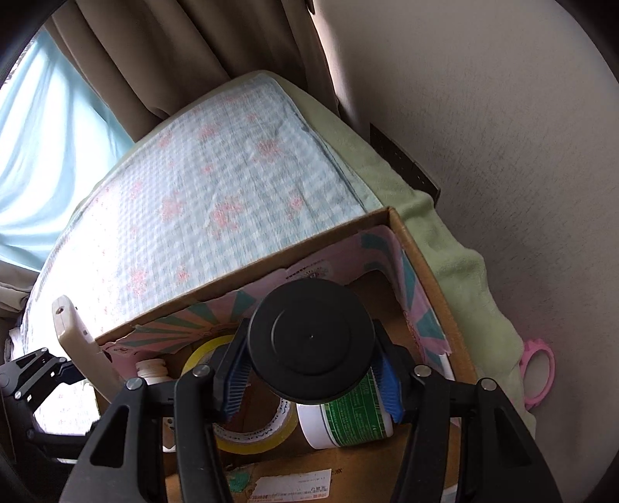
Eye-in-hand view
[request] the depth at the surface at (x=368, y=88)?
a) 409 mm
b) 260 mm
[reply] a
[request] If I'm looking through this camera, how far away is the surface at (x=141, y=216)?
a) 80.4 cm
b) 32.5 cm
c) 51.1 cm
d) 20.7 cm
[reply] b
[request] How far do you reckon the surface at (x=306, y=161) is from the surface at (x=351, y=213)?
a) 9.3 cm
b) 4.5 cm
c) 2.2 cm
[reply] a
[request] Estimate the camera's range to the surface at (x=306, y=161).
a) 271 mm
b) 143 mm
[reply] a
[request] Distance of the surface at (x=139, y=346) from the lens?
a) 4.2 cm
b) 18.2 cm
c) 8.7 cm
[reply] b
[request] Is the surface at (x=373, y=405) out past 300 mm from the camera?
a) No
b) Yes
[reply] a
